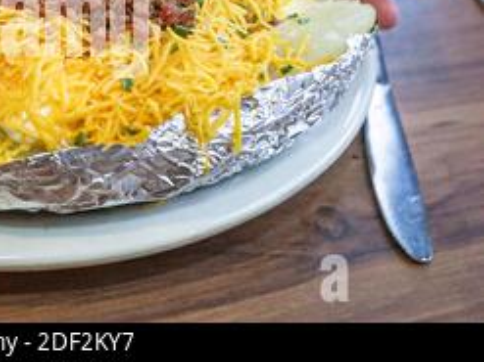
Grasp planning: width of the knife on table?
1.9 cm
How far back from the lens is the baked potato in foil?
62.0 cm
